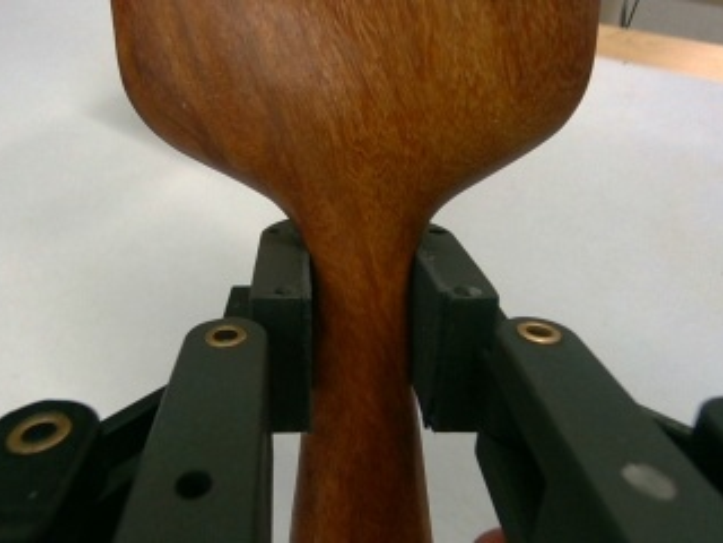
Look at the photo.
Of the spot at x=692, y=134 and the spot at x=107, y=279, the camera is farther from the spot at x=692, y=134.
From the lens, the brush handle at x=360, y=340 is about 0.093 meters away.
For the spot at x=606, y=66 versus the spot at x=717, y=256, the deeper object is the spot at x=606, y=66.
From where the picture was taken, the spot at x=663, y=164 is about 0.269 meters away.
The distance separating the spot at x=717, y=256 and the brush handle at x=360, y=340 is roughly 0.204 meters.
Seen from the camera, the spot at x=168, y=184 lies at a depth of 0.260 meters.
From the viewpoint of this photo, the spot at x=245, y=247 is 0.229 meters away.
